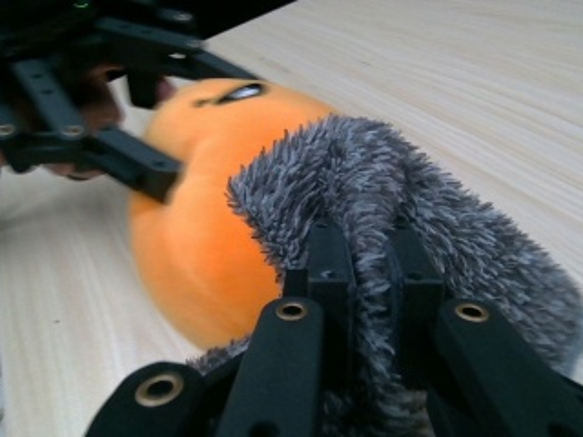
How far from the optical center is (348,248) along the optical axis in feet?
0.293

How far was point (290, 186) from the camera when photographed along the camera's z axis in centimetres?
11.1

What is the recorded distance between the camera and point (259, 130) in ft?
0.504

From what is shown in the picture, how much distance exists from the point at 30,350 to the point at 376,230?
0.221 metres

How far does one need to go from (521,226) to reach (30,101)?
24.6cm

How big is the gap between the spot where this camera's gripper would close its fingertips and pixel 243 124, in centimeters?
7.2

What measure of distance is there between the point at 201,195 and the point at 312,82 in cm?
27.2

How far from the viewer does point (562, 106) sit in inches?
10.58

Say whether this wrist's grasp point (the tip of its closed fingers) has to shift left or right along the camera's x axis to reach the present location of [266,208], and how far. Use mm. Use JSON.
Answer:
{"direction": "left", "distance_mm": 23}

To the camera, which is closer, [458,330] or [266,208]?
[458,330]

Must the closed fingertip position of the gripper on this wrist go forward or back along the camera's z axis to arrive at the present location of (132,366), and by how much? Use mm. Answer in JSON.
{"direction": "forward", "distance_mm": 92}

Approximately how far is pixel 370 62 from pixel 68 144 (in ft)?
0.976

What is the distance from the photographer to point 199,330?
0.126 metres

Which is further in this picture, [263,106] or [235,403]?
[263,106]

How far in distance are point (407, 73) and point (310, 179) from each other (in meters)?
0.279

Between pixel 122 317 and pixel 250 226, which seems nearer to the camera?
pixel 250 226

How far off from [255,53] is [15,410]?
0.388 metres

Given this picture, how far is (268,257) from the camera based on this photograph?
0.369 ft

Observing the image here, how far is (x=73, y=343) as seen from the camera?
0.729 ft

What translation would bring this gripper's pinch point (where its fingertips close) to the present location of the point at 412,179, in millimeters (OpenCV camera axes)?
(22, -19, 13)

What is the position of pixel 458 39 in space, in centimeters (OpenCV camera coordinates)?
(16.2, -17.4, 37.1)

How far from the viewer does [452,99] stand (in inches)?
11.98

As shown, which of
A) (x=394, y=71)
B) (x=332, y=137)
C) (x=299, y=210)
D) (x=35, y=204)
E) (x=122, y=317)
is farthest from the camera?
(x=394, y=71)

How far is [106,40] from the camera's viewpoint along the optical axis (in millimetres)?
197

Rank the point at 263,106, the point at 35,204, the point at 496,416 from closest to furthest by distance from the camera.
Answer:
1. the point at 496,416
2. the point at 263,106
3. the point at 35,204

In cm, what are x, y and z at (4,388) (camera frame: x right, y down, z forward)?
(-14.7, 8.7, 21.2)

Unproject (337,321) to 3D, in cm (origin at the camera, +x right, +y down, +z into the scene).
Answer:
(0.9, 1.9, 7.3)
